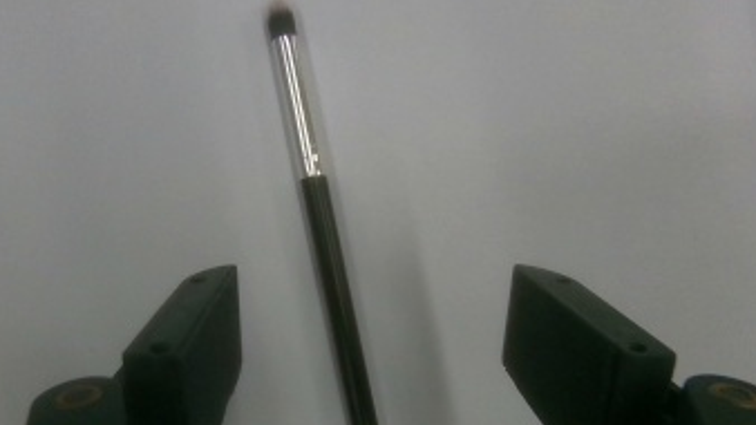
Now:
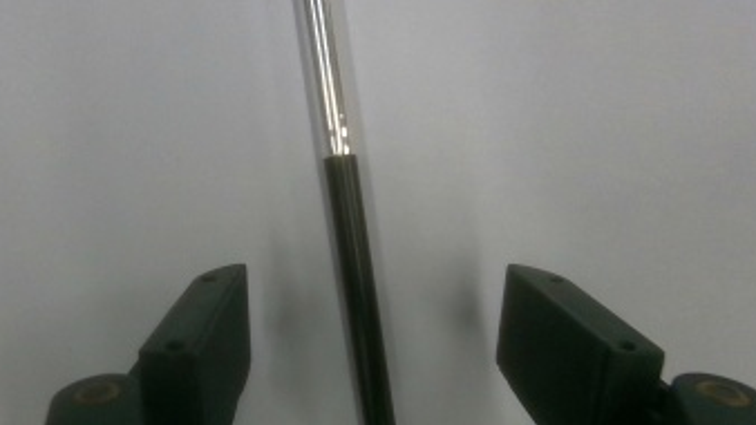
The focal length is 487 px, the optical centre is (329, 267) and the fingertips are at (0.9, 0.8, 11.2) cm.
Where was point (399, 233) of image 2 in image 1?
[371, 245]
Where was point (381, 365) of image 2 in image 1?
[362, 361]
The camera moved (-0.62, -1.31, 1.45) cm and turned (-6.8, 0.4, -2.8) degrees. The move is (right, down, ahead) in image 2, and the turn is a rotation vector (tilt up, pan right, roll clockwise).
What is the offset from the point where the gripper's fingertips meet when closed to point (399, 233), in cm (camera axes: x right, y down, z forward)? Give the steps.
In image 1: (371, 245)
Lens distortion: small
Corrected for the turn = (371, 245) rotated by (6.8, -0.4, 2.8) degrees = (371, 189)
Disparity in y = 189 - 233 = -44 px
Pixels from centre = 189 - 267 = -78 px
Depth = (focal length * move down - pixels from centre * move ahead) / disparity = (487 * (-1.31) - (-78) * 1.45) / (-44) = (-637.97 - (-113.1)) / (-44) = -524.87 / (-44) = 11.9 cm
Right of the camera = (x - centre x) * depth / focal length = (399 - 329) * 11.9 / 487 = 1.7 cm
Down from the camera = (y - centre y) * depth / focal length = (233 - 267) * 11.9 / 487 = -0.8 cm
Offset = (right, down, depth) - fingertips = (1.7, -0.8, 11.9) - (0.9, 0.8, 11.2) = (0.8, -1.6, 0.7) cm
Is that point where the fingertips would close? maybe
